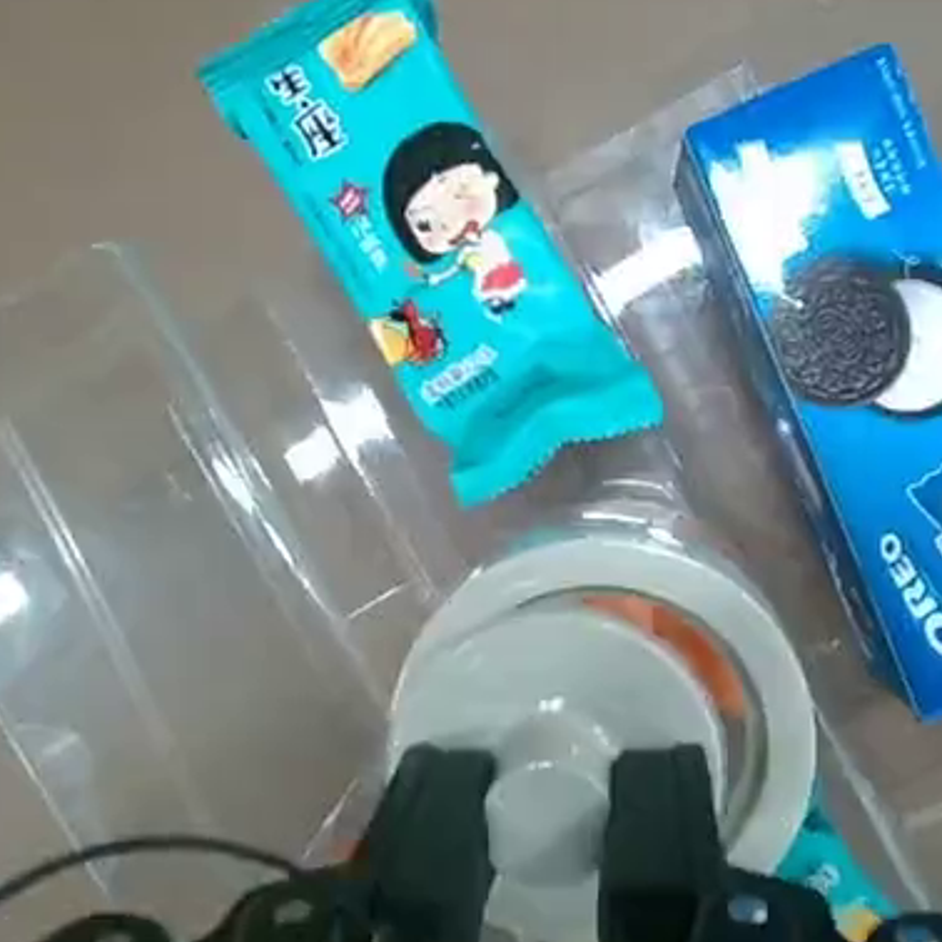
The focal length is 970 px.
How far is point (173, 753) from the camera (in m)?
0.354
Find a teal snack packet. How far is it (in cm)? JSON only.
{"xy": [504, 357], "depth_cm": 21.9}
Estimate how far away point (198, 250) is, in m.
0.341
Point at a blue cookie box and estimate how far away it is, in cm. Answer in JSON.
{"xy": [821, 168], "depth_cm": 25.6}
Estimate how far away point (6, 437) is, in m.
0.346
